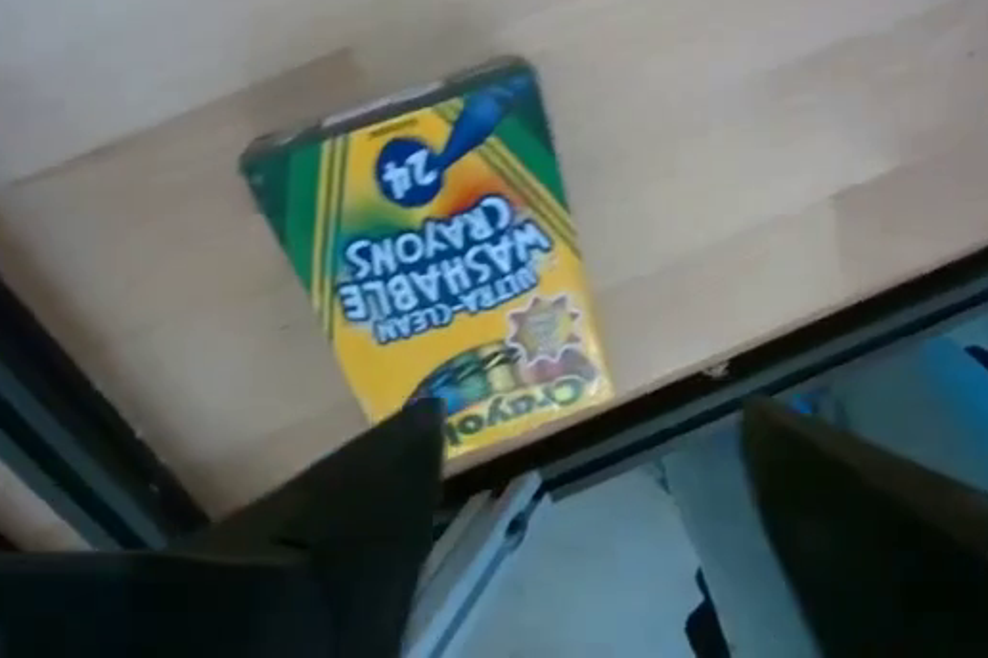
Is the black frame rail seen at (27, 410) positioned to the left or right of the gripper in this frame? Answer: Left.
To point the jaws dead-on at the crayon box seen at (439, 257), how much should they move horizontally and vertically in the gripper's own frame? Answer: 3 cm to the left and 2 cm up.
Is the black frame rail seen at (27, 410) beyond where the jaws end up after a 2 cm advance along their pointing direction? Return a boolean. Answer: True
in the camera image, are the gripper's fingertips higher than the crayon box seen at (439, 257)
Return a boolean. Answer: False.
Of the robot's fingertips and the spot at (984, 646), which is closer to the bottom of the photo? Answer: The spot at (984, 646).
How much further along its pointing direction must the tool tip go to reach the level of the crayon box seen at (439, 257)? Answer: 6 cm.
